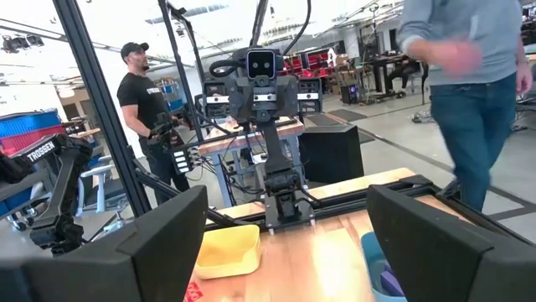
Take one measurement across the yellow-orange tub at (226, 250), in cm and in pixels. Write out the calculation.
Real size ≈ 11.1 cm
Edges: (224, 228), (230, 276)
Size in pixels = sqrt((230 - 224)^2 + (276 - 228)^2) = 48 px
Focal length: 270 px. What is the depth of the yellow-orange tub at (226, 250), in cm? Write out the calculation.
Depth = focal length * real size / size in pixels = 270 * 11.1 / 48 = 62.4 cm
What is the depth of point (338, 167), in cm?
262.1
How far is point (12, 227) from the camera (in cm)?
331.8
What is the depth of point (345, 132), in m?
2.518
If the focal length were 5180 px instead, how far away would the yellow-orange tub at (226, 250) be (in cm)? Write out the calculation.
Depth = focal length * real size / size in pixels = 5180 * 11.1 / 48 = 1197.9 cm
